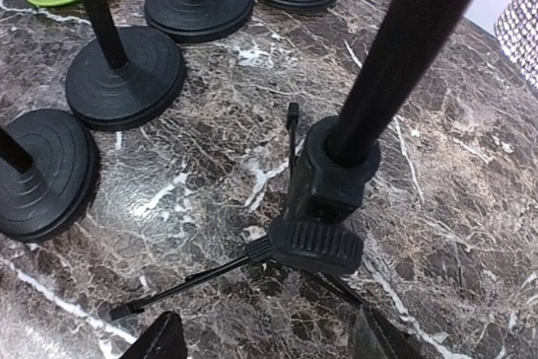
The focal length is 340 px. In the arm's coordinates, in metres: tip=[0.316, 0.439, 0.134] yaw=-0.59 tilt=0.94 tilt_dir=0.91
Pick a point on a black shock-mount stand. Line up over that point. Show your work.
Black shock-mount stand: pixel (307, 239)
Spot straight below the gripper: (253, 324)
Error right in the picture ≈ 0.006 m
Error up in the picture ≈ 0.021 m
Picture right, in the arm's axes = (cos(yaw), sin(yaw)) = (cos(-0.59), sin(-0.59)) = (0.831, -0.556)
Picture up, in the arm's axes = (-sin(yaw), cos(yaw)) = (0.556, 0.831)
Move = error right × picture right + error up × picture up = 0.006 × (0.831, -0.556) + 0.021 × (0.556, 0.831) = (0.017, 0.014) m
Goal = tip + move = (0.316, 0.439) + (0.017, 0.014) = (0.333, 0.453) m
Distance to move = √(0.017² + 0.014²) = 0.022 m
Lined up already (within 0.02 m)? 0.022 ≥ 0.02, so no
